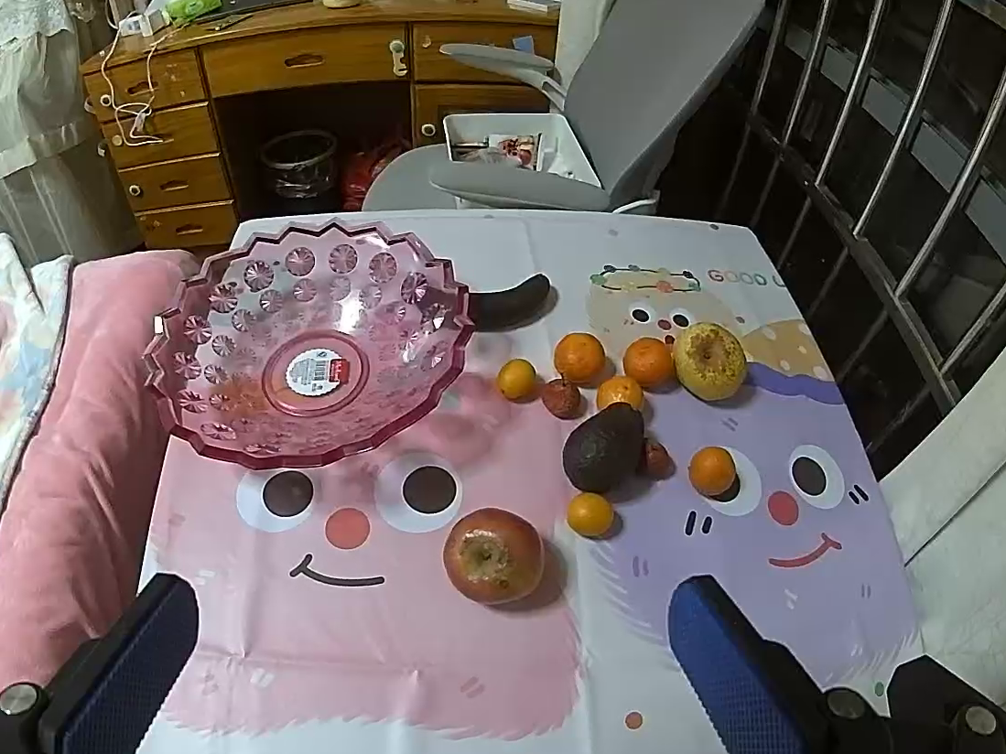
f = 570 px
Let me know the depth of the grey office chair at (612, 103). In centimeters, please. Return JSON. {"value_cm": 79.2}
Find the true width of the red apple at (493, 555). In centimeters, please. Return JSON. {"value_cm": 6.7}
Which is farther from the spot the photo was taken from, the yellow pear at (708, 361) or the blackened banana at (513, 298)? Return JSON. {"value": "blackened banana"}
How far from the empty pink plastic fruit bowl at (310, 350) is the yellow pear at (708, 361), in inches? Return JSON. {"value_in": 14.4}
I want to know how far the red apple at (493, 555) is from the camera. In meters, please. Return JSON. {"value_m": 0.355}
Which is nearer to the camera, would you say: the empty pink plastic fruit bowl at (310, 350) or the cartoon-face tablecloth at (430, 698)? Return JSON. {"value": "cartoon-face tablecloth"}
